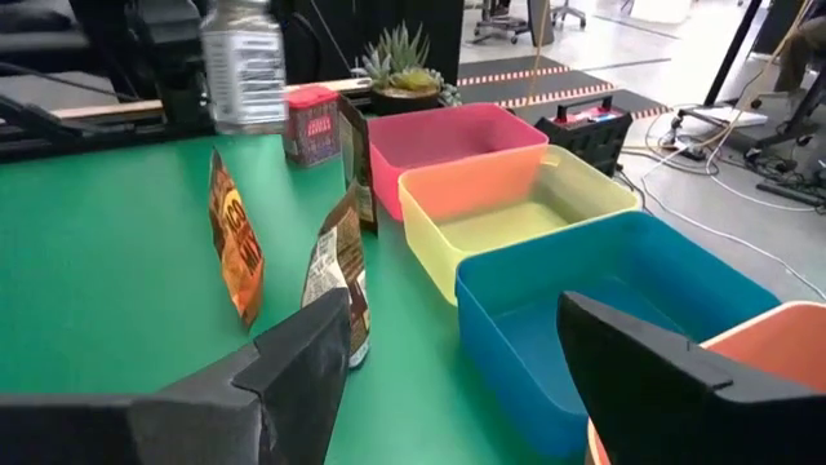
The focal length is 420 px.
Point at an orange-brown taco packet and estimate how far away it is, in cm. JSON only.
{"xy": [234, 237], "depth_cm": 28.7}
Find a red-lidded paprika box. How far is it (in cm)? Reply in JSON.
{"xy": [311, 137], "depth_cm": 49.6}
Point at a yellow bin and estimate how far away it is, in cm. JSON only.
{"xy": [497, 199], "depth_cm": 44.7}
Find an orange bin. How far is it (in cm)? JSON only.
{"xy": [776, 342], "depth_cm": 24.9}
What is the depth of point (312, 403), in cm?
7.7
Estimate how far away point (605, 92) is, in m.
3.183
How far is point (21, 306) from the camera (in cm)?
32.7
